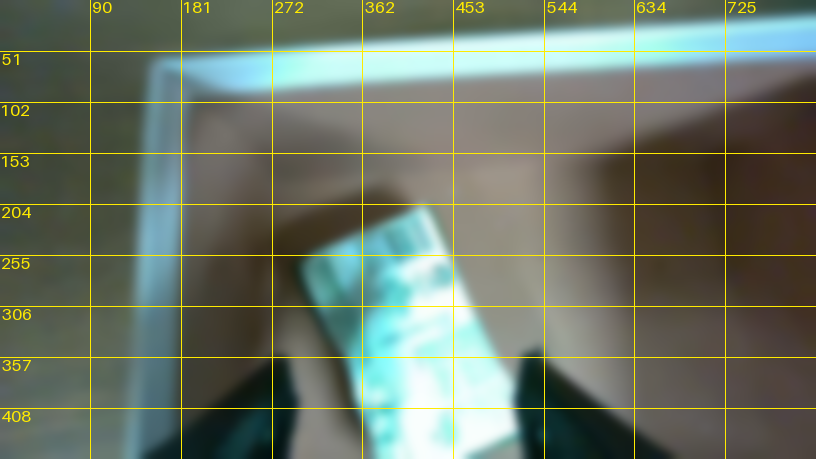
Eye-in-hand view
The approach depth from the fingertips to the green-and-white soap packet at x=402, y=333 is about 4.4 centimetres.
